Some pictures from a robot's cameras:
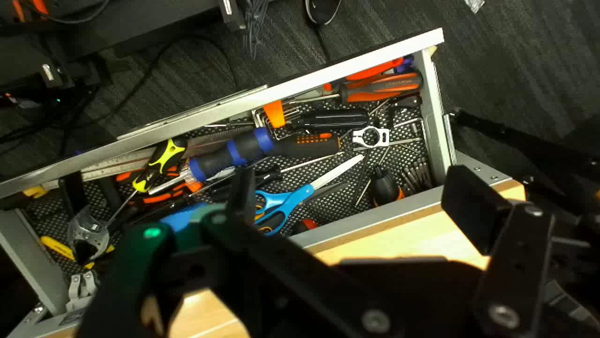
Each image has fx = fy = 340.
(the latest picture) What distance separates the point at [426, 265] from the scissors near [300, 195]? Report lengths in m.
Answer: 0.451 m
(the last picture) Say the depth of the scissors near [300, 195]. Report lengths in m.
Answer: 0.541 m
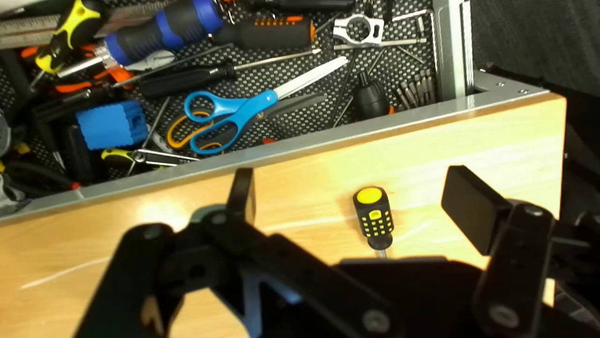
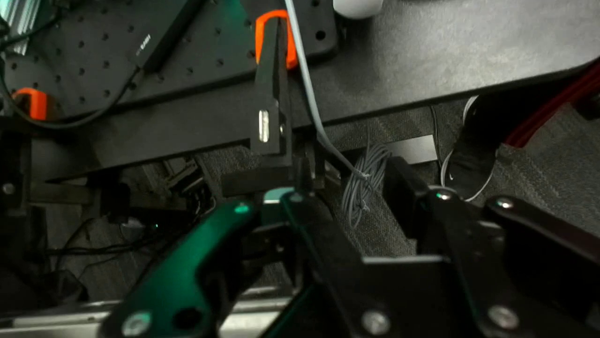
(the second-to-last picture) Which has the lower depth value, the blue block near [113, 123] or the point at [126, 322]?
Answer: The point at [126, 322]
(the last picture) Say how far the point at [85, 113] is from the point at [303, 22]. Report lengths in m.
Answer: 0.231 m
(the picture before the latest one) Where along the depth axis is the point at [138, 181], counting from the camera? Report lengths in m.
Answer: 0.413 m
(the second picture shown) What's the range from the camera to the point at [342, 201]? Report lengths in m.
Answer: 0.381 m
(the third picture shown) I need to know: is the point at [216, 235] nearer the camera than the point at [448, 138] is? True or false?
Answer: True
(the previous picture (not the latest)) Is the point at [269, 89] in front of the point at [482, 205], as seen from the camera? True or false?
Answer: False
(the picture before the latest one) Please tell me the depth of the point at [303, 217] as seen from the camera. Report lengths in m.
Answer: 0.389 m
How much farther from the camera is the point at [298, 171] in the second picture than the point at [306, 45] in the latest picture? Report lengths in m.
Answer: 0.086 m
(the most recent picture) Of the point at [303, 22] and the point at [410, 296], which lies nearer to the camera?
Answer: The point at [410, 296]
